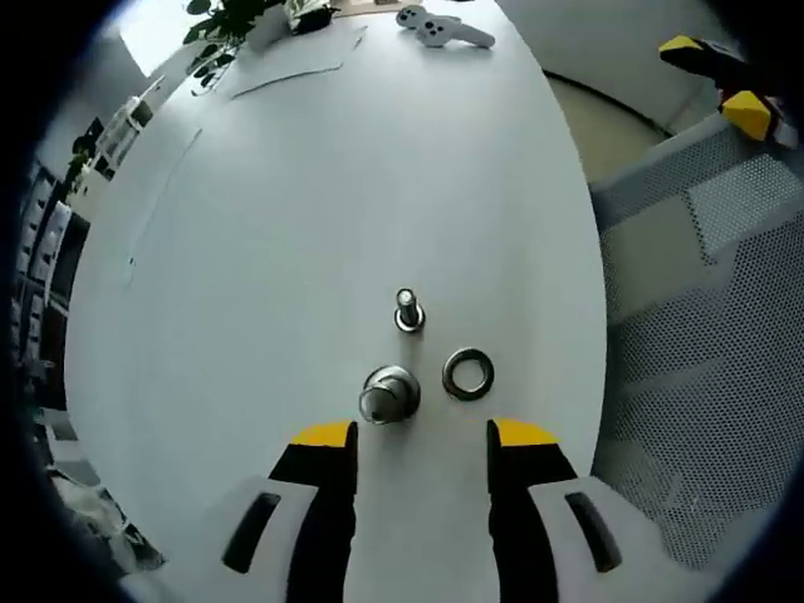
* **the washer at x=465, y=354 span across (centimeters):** 4
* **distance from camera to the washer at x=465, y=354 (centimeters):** 18
